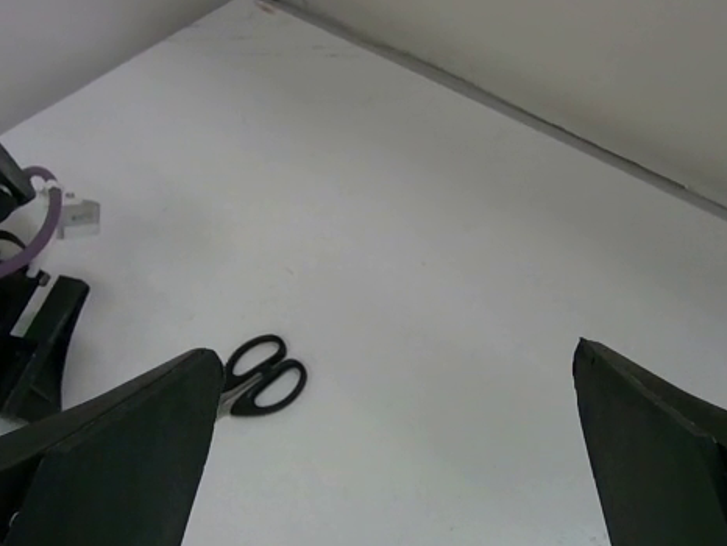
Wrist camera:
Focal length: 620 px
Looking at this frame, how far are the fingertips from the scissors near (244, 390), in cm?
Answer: Approximately 33.8 centimetres.
